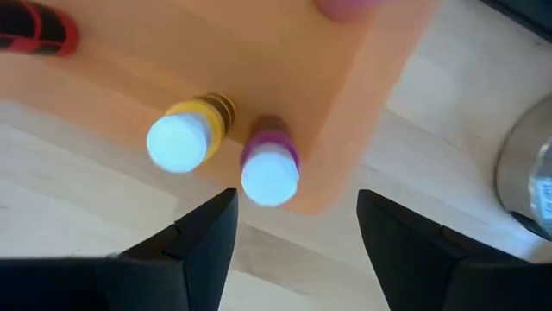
Moving left or right — which one takes the gripper toward the magenta pot seen at (x=270, y=168)?
Answer: left
in this photo, which way does the magenta pot seen at (x=270, y=168) have to slide to end up at the yellow pot seen at (x=185, y=138): right or left?
Answer: left
Looking at the photo, should the gripper move up or down to increase its distance from the yellow pot seen at (x=185, y=138)?
Answer: down
